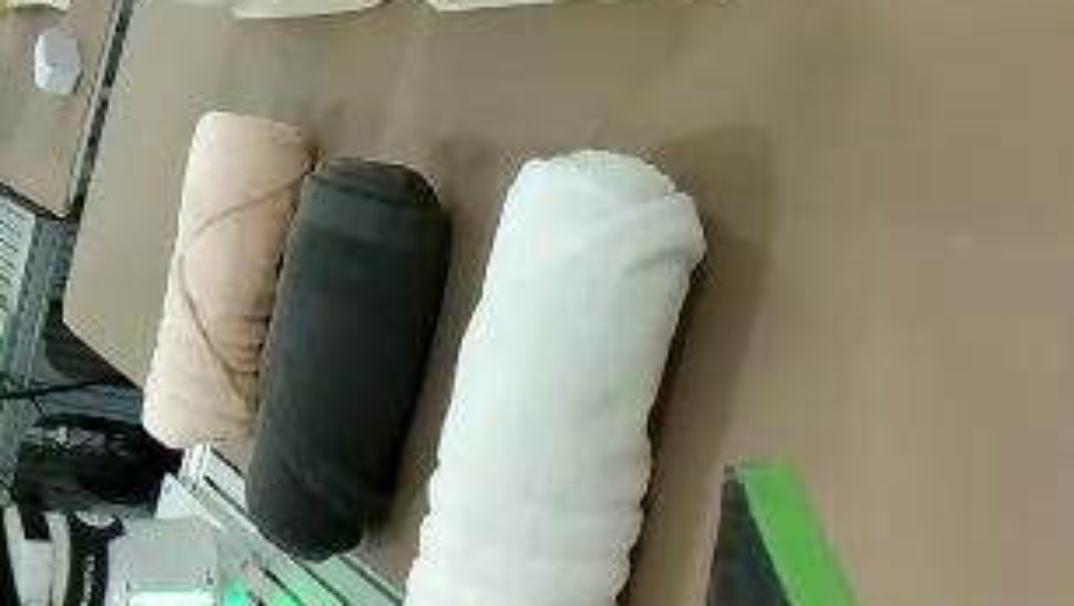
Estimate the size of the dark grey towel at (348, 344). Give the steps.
Physical span ≈ 20.9 cm
Endpoints: (305, 556), (386, 165)
Span in pixels = √((386 - 305)² + (556 - 165)²) = 399 px
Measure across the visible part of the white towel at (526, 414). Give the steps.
Physical span ≈ 7.8 cm
Endpoints: (453, 398), (648, 442)
Span in pixels = √((648 - 453)² + (442 - 398)²) = 200 px
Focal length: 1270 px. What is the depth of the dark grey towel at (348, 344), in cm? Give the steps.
Depth = focal length × physical span / span in pixels = 1270 × 20.9 / 399 = 66.5 cm
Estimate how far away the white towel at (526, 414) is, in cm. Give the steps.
Depth = focal length × physical span / span in pixels = 1270 × 7.8 / 200 = 49.5 cm
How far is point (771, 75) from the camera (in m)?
0.499
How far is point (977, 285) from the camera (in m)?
0.390
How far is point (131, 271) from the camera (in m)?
1.111
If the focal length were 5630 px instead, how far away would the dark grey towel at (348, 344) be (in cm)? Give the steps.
Depth = focal length × physical span / span in pixels = 5630 × 20.9 / 399 = 294.9 cm
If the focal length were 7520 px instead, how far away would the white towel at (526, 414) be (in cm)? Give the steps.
Depth = focal length × physical span / span in pixels = 7520 × 7.8 / 200 = 293.3 cm
